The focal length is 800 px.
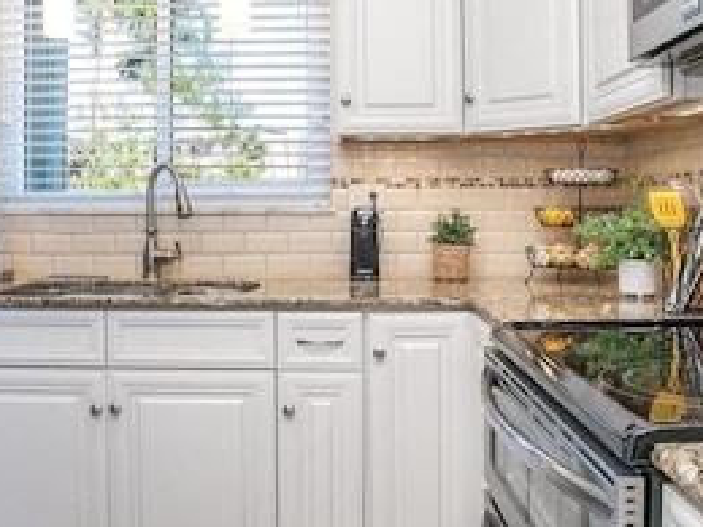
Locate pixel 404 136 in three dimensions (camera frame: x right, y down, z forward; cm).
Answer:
(17, -41, 258)

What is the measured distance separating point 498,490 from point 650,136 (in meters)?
1.53

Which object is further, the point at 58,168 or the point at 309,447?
the point at 58,168

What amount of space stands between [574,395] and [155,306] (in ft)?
4.79

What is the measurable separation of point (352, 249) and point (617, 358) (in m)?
1.48

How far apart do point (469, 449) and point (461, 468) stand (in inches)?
2.3

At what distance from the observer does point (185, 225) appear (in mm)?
2836

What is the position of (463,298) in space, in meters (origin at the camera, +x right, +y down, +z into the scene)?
(0.31, 0.09, 2.25)

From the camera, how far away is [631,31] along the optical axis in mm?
1670

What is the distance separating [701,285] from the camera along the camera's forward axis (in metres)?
1.87

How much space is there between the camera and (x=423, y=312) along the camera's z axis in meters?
2.27

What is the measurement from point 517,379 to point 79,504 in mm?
1481

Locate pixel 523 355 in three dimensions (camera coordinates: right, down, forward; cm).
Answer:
(29, 15, 137)

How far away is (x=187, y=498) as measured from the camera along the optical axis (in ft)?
7.54

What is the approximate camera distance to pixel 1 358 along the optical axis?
2288 millimetres

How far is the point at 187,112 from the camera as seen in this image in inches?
113

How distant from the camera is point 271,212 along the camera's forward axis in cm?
283

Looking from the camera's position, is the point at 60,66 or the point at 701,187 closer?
the point at 701,187

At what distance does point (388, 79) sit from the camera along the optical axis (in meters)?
2.52

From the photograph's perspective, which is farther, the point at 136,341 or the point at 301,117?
the point at 301,117

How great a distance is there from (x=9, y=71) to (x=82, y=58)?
276 millimetres
